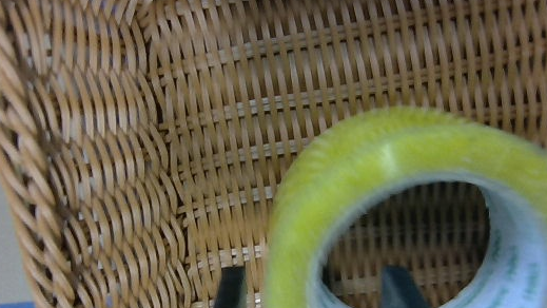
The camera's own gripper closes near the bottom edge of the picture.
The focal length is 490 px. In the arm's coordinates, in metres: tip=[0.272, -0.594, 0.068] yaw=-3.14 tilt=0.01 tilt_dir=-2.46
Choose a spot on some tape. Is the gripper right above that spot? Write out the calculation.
Tape: pixel (442, 168)
Where the gripper would land: (316, 296)
Error right in the picture ≈ 0.037 m
Error up in the picture ≈ 0.042 m
Picture right, in the arm's axes = (cos(yaw), sin(yaw)) = (cos(-3.14), sin(-3.14)) = (-1.000, -0.002)
Picture up, in the arm's axes = (-sin(yaw), cos(yaw)) = (0.002, -1.000)
Move = error right × picture right + error up × picture up = 0.037 × (-1.000, -0.002) + 0.042 × (0.002, -1.000) = (-0.037, -0.042) m
Target = tip + move = (0.272, -0.594) + (-0.037, -0.042) = (0.235, -0.636) m
Distance to move = √((-0.037)² + (-0.042)²) = 0.056 m
Lined up (within 0.02 m)? 0.056 ≥ 0.02, so no
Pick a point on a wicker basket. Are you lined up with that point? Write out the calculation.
Wicker basket: pixel (93, 190)
Where the gripper would land: (316, 296)
Error right in the picture ≈ -0.078 m
Error up in the picture ≈ 0.031 m
Picture right, in the arm's axes = (cos(yaw), sin(yaw)) = (cos(-3.14), sin(-3.14)) = (-1.000, -0.002)
Picture up, in the arm's axes = (-sin(yaw), cos(yaw)) = (0.002, -1.000)
Move = error right × picture right + error up × picture up = -0.078 × (-1.000, -0.002) + 0.031 × (0.002, -1.000) = (0.078, -0.031) m
Target = tip + move = (0.272, -0.594) + (0.078, -0.031) = (0.350, -0.625) m
Distance to move = √(0.078² + (-0.031)²) = 0.084 m
Lined up (within 0.02 m)? 0.084 ≥ 0.02, so no
